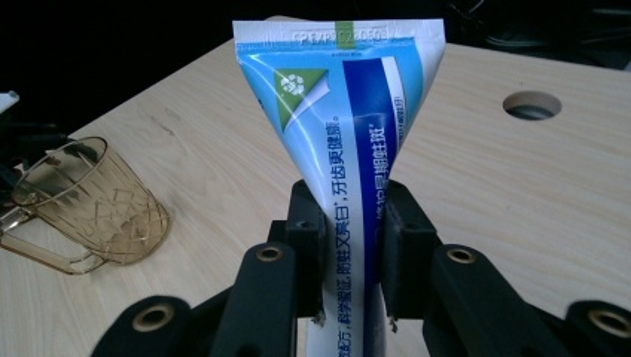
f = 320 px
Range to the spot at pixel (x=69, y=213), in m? 0.248 metres
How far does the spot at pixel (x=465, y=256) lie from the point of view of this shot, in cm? 7.0 centimetres
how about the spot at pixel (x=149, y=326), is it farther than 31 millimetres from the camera Yes
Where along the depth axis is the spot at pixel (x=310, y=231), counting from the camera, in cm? 7.5 centimetres
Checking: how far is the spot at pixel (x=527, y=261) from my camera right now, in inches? 8.6 inches
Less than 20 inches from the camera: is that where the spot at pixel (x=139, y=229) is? Yes
